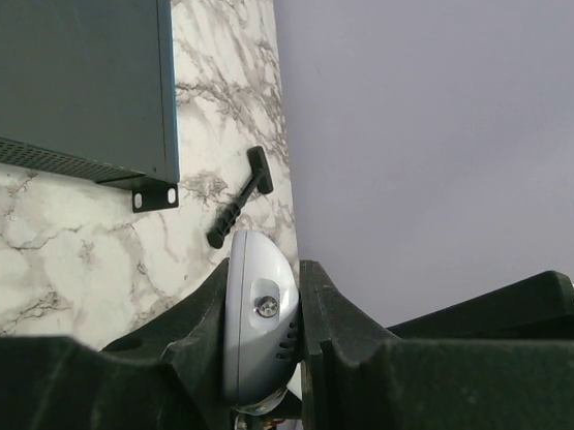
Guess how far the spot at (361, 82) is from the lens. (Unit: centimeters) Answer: It's roughly 80.3 centimeters from the lens.
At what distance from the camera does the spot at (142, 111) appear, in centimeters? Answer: Maybe 29.1 centimeters.
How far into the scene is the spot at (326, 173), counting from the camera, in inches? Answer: It's roughly 32.2 inches from the lens.
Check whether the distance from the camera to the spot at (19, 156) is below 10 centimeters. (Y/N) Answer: N
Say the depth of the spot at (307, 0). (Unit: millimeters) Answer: Approximately 842 millimeters.
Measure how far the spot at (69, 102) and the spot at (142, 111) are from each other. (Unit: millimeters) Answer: I get 67 millimeters.
